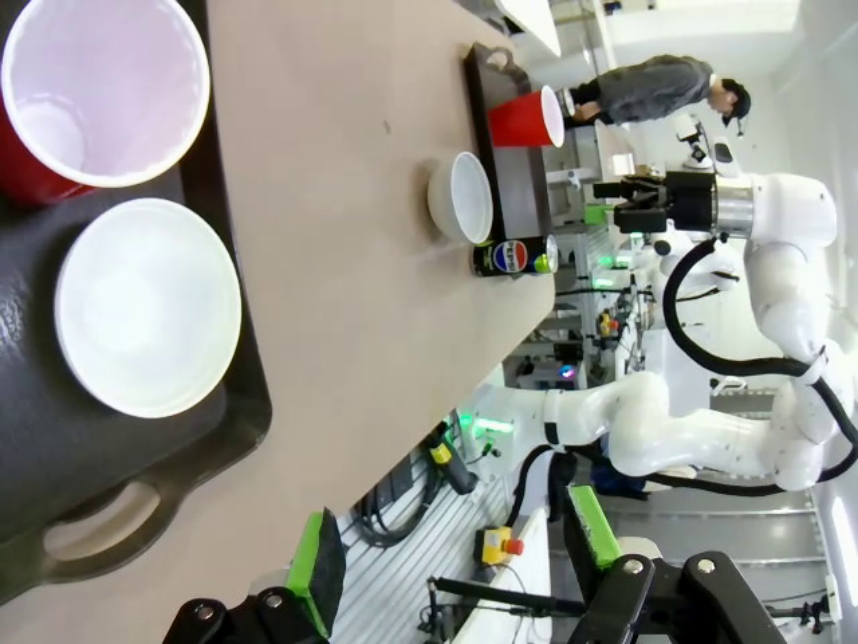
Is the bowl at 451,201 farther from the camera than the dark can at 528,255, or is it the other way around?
The dark can.

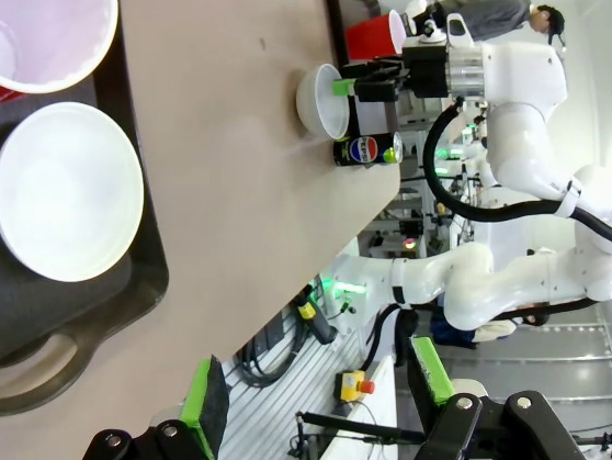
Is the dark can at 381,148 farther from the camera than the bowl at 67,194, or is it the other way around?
The dark can.

